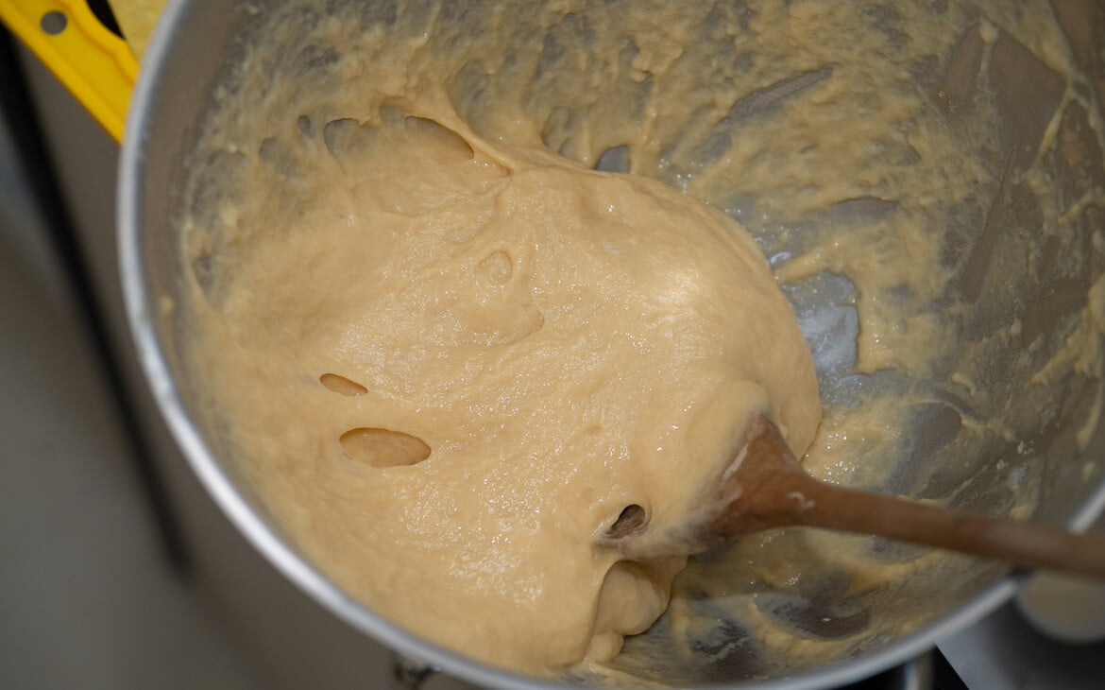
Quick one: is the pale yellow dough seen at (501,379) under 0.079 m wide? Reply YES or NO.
NO
